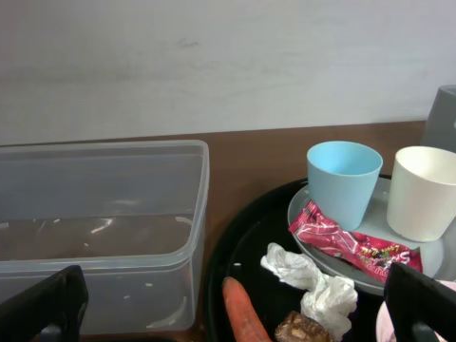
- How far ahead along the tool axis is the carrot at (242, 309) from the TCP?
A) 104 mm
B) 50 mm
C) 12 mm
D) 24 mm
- A
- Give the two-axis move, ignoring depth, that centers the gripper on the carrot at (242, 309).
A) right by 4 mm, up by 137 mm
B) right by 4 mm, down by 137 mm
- B
